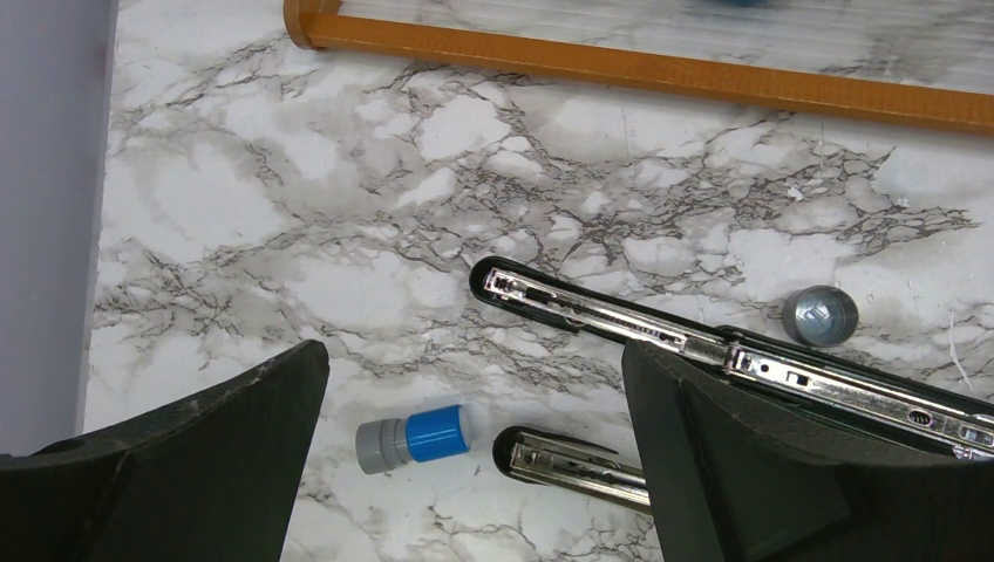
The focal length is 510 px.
Question: Do you know how far the fingertips are from the grey cap seen at (381,439)? A rough figure will do. Say it as you would aloud.
Answer: Sixteen centimetres

Question: Do you know how far the fingertips are from the silver channel seen at (833,386)? A rough figure will do. Say it as you would aloud.
Answer: Twenty centimetres

